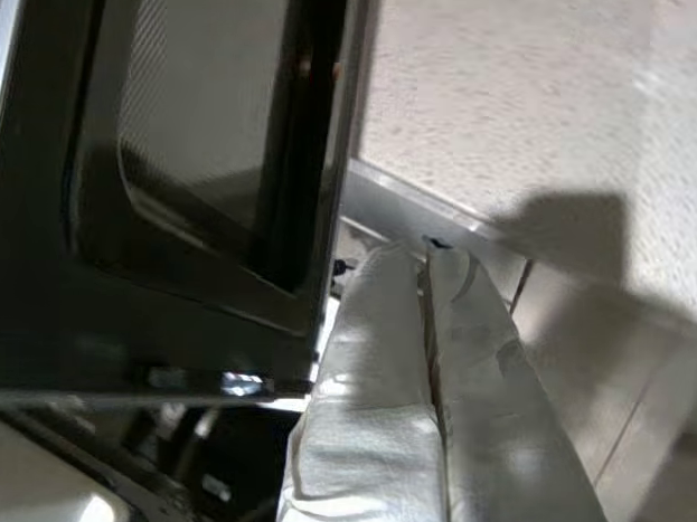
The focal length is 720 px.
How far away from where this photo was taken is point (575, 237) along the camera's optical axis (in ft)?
1.25

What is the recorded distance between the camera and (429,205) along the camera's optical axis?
0.40 metres

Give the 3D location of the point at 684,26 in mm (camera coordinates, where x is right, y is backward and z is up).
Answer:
(176, -384, 123)

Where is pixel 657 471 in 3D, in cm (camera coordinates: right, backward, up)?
(16.4, -37.5, -11.2)

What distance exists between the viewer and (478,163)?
395 mm

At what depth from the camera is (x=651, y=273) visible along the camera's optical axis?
1.208 ft

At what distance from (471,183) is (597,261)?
7.8 cm

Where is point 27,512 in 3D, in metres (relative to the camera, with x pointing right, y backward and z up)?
(-0.163, -0.356, -0.128)

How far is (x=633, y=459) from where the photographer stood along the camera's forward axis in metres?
0.38

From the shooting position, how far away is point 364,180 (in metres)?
0.41

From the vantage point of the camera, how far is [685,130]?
37.5cm

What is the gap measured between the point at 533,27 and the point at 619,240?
0.415 ft

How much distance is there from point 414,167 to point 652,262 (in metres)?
0.14

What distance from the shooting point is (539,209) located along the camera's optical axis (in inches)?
15.16

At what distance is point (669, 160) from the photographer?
0.37m
